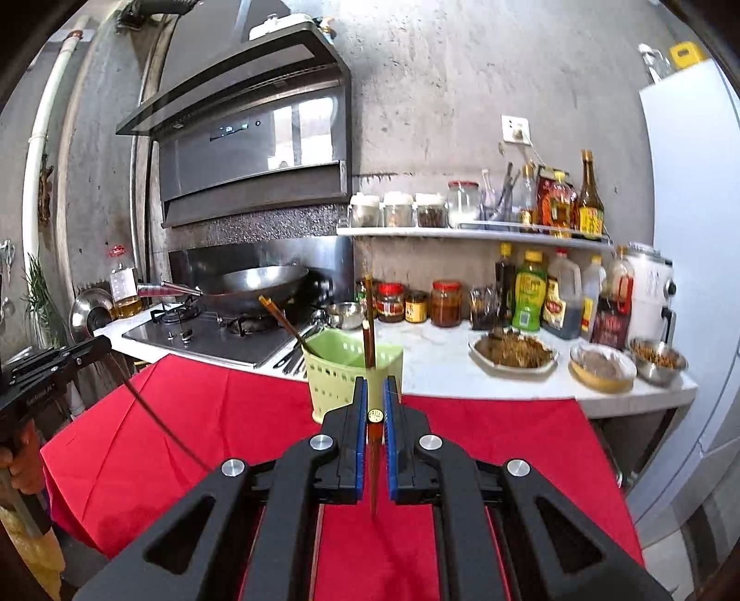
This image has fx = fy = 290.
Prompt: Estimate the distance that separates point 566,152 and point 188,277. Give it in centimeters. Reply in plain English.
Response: From point 566,152 to point 188,277 it is 156.6 centimetres.

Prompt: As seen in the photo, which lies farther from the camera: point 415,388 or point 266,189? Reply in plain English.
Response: Of the pair point 415,388 and point 266,189, the one farther out is point 266,189.

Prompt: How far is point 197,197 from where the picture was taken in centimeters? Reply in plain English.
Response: The estimated depth of point 197,197 from the camera is 93.0 centimetres.

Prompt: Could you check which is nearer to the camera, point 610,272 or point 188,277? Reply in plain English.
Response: Checking point 610,272 against point 188,277, the one with less depth is point 610,272.

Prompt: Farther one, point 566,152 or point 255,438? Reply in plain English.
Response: Between point 255,438 and point 566,152, the one that lies farther from the camera is point 566,152.

